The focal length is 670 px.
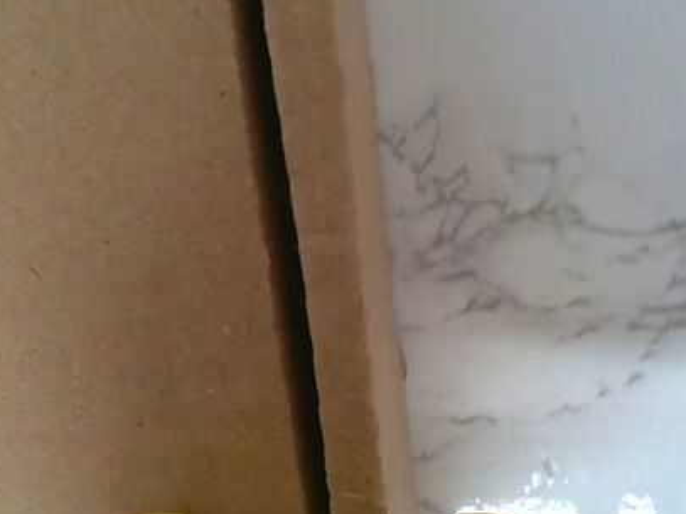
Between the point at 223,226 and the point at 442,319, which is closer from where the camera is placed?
the point at 223,226

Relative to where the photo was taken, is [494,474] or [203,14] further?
[494,474]

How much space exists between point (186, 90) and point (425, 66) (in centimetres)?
4.8

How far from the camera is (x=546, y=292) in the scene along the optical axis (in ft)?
0.400

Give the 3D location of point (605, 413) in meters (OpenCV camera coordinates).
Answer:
(0.049, 0.029, 0.123)

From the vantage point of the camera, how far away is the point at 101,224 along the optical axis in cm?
9.5

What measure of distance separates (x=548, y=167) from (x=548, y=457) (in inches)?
2.16

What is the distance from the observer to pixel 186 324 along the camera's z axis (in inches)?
3.73

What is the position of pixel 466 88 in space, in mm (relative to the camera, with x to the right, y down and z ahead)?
(22, -30, 119)

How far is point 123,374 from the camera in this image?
9.8 centimetres

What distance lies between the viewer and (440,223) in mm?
124

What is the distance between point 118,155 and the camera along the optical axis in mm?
93

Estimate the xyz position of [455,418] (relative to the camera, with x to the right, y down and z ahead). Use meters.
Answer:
(0.022, 0.032, 0.130)

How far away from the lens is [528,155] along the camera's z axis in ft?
0.390

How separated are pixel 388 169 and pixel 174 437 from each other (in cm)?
6.1

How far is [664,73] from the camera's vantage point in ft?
0.369

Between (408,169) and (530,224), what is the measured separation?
24 millimetres

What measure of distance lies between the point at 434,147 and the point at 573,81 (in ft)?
0.084

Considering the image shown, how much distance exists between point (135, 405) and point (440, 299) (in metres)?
0.059

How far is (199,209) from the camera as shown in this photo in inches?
3.63

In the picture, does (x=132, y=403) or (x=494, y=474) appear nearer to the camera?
(x=132, y=403)
